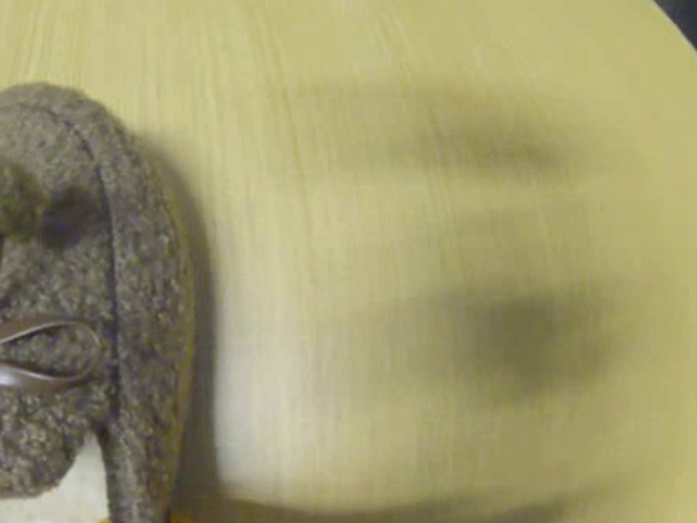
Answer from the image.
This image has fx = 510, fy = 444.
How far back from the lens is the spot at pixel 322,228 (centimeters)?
18.2 cm.

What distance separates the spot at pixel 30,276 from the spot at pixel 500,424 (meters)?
0.158 m.

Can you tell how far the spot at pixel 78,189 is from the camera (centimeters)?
12.2 cm.

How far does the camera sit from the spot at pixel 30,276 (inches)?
4.2 in.

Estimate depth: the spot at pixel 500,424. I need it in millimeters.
167 mm.

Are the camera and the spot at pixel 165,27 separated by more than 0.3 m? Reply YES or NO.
NO.

